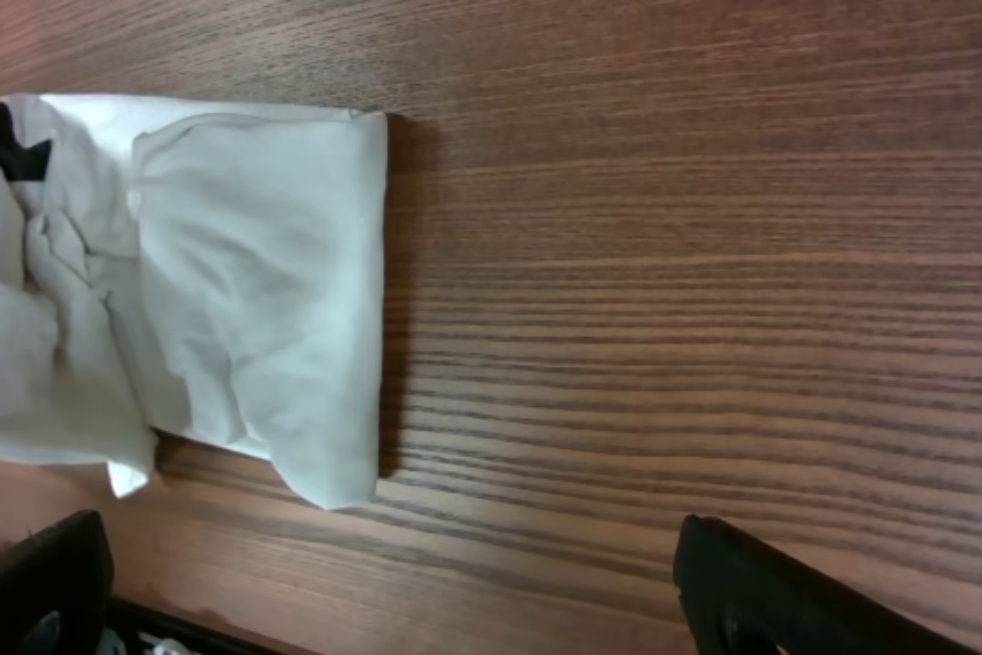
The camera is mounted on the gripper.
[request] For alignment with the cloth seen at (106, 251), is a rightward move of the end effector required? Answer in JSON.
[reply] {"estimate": false}
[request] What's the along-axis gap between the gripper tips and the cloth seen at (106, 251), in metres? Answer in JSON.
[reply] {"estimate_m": 0.205}
